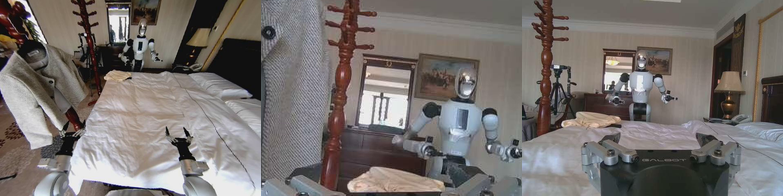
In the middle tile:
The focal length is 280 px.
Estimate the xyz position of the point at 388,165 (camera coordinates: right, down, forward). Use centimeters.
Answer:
(-3.6, 78.7, 322.9)

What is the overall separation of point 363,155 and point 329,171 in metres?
1.96

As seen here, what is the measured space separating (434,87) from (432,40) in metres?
0.65

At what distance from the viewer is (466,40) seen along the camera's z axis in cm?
388.4

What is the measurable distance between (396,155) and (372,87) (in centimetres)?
101.0

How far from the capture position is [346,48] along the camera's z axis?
4.518 ft

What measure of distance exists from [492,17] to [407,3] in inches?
44.63

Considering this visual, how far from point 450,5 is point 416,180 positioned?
260.8 centimetres

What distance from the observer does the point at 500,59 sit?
12.658 ft

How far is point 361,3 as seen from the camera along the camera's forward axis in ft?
11.88

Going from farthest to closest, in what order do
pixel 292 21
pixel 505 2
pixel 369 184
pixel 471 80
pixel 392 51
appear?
pixel 392 51 > pixel 505 2 > pixel 471 80 > pixel 369 184 > pixel 292 21

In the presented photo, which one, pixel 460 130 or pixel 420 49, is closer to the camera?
pixel 460 130

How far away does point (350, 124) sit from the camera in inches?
144.75

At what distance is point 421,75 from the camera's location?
380.4 centimetres

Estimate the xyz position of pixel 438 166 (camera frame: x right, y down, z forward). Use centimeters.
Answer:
(33.7, 49.6, 201.4)

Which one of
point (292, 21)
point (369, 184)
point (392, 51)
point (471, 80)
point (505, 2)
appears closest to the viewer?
point (292, 21)

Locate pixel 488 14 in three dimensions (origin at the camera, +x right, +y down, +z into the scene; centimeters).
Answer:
(121.0, -105.3, 359.0)

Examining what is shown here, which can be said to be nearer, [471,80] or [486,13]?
[471,80]

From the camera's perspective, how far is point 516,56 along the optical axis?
3.87 m

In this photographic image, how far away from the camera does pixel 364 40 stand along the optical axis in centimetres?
387.4

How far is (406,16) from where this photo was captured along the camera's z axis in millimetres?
3883

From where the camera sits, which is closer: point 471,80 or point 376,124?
point 471,80

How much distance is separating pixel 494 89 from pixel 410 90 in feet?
3.70
